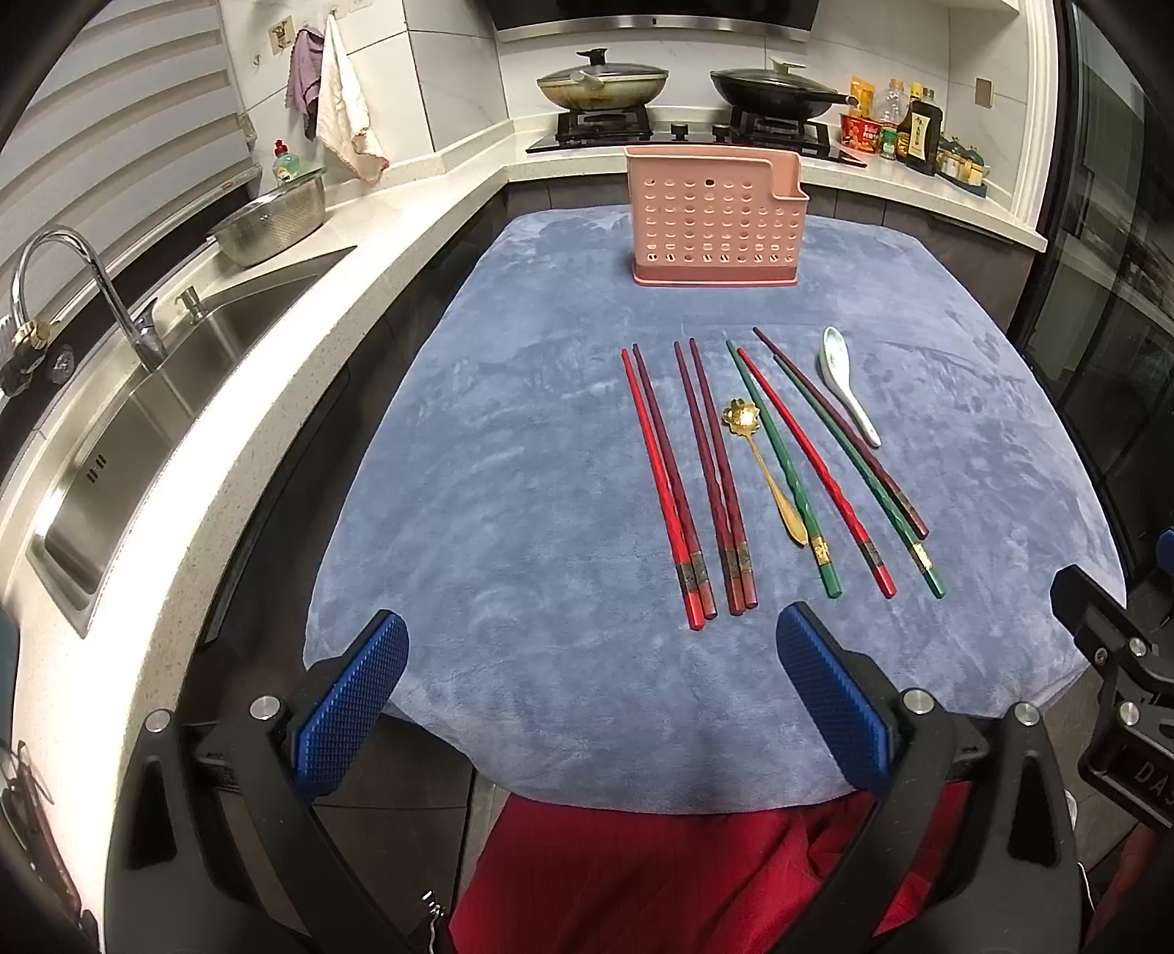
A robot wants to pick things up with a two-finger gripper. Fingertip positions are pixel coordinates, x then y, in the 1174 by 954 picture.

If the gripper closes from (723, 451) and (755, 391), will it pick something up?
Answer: Yes

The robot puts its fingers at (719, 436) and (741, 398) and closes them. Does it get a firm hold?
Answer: Yes

